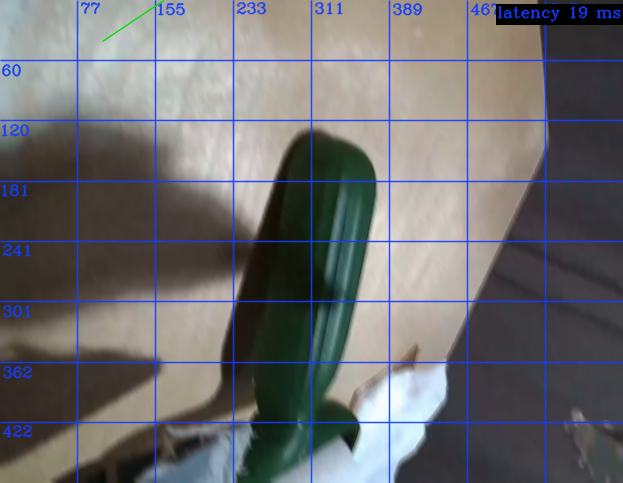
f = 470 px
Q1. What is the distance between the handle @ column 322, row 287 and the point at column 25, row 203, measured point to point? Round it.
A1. Around 8 centimetres, point to point.

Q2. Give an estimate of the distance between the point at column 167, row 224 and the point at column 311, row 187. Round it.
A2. Best guess: 4 centimetres.

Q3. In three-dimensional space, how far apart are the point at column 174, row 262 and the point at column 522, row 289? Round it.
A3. About 99 centimetres, straight-line.

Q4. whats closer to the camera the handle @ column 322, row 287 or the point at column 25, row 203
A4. Pretty sure it's the point at column 25, row 203.

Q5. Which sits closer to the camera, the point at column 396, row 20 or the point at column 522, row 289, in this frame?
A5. The nearer one is the point at column 396, row 20.

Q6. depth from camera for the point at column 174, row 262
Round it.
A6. The point at column 174, row 262 sits about 13 centimetres away.

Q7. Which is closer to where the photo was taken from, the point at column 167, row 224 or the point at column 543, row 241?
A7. The point at column 167, row 224 is nearer the lens.

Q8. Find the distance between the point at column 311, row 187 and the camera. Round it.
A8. Approximately 14 centimetres.

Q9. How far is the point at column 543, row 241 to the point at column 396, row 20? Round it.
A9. 93 centimetres

